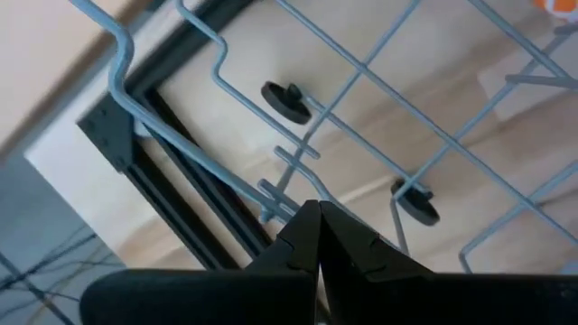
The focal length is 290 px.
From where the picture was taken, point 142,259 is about 345 mm away.
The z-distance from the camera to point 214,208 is 275 mm.
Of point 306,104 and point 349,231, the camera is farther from point 306,104.
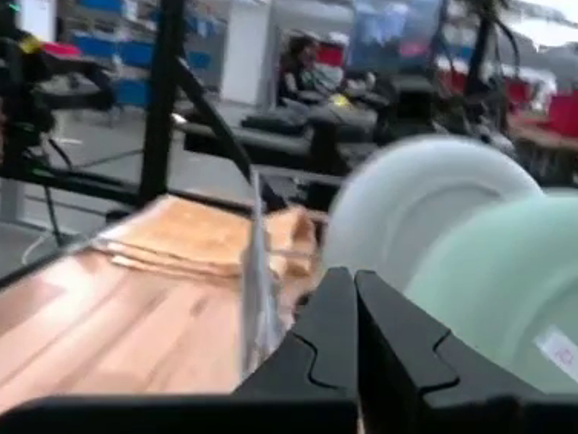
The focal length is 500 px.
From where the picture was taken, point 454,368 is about 64 mm away.
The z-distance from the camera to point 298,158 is 1099 mm.
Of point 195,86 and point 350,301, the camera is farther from point 195,86.
